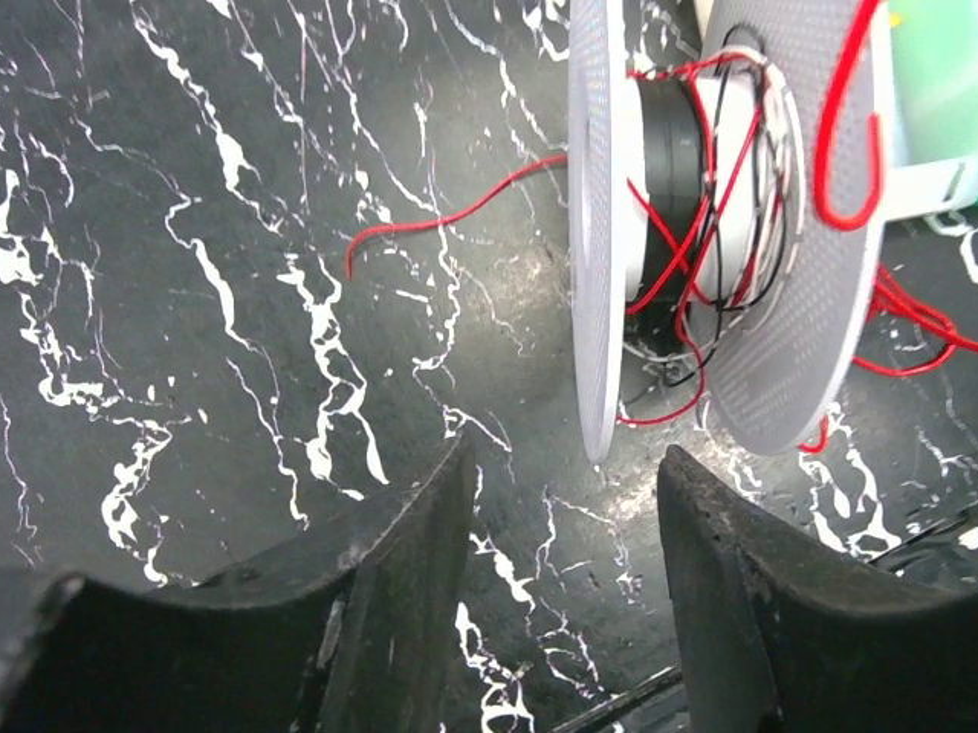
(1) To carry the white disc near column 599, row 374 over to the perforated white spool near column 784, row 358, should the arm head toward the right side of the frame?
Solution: yes
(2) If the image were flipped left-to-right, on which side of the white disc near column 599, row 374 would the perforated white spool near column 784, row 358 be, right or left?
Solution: left
